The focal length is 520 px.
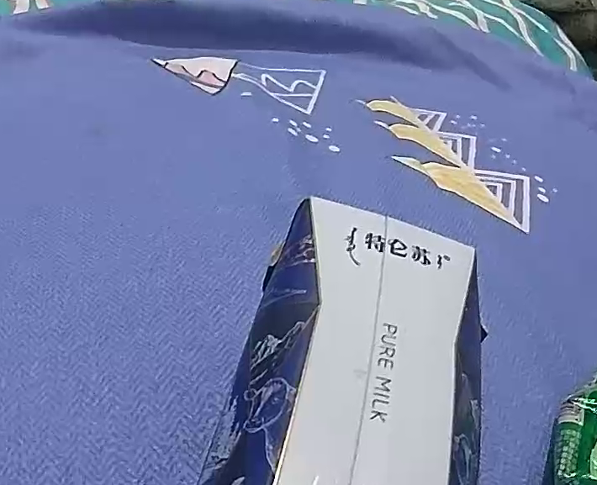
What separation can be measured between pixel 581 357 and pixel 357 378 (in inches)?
5.27

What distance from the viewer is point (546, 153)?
33.7 cm

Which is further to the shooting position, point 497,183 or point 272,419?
point 497,183

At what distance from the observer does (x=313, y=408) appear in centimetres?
8.6

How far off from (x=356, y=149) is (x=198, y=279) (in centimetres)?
13.3

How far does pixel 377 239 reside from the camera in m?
0.12

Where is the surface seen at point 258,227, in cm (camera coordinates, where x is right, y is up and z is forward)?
(-1.5, 0.6, 19.8)

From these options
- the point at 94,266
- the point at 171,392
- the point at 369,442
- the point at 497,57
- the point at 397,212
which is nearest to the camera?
the point at 369,442

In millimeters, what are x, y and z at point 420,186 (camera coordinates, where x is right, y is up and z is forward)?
(60, 30, 250)

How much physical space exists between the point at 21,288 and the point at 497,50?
18.52 inches

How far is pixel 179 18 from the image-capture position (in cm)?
38.5

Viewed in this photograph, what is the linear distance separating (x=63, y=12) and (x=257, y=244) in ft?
1.05

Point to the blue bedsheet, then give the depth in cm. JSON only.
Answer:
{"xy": [27, 287], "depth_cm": 15.5}

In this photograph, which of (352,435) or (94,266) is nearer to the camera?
(352,435)

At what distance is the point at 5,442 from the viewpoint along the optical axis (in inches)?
4.39

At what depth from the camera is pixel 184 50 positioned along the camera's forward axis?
378 mm

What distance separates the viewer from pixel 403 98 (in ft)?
1.17

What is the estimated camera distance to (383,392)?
91 millimetres
